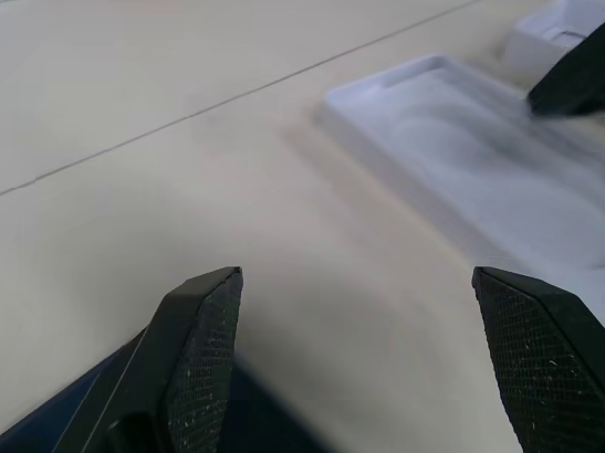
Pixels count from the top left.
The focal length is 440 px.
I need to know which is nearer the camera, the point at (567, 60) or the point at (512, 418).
I'd say the point at (512, 418).

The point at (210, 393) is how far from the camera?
The point at (210, 393) sits about 7.5 centimeters away.

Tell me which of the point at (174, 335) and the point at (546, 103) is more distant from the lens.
The point at (546, 103) sits farther back.

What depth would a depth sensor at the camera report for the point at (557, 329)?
The point at (557, 329) sits about 6.7 centimeters away.

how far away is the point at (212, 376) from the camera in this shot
The point at (212, 376) sits about 7.7 centimeters away.

